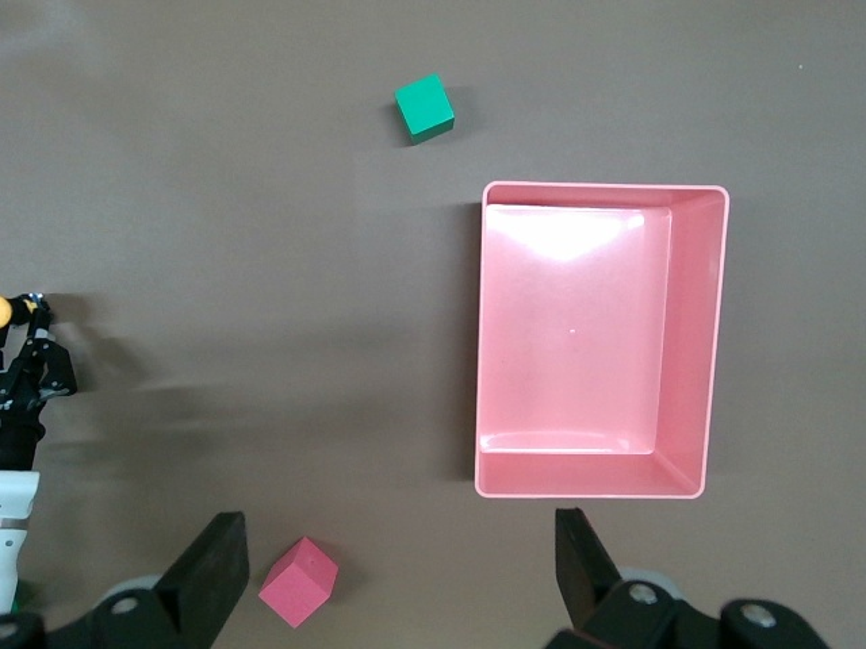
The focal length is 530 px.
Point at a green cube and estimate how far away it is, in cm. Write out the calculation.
Position in the image: (424, 106)
Opposite edges: (414, 83), (436, 135)
Apparent size = √((436 − 414)² + (135 − 83)²) = 56 px
Actual size ≈ 5.7 cm
Distance from the camera = focal length × actual size / apparent size = 530 × 5.7 / 56 = 53.9 cm
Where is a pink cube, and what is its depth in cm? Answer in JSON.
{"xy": [299, 582], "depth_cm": 60.1}
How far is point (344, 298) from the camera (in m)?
0.620
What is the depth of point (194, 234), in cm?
60.8
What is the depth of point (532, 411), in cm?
63.9
